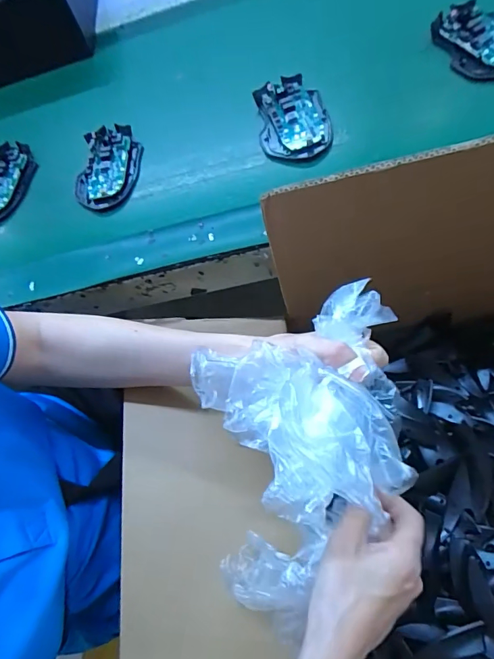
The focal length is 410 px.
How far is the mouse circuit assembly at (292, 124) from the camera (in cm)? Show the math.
Endpoints: (297, 74), (297, 163)
True size ~ 9.7 cm
Size in the image = 163 - 74 = 89 px
Distance = focal length * true size / size in the image = 410 * 9.7 / 89 = 44.7 cm
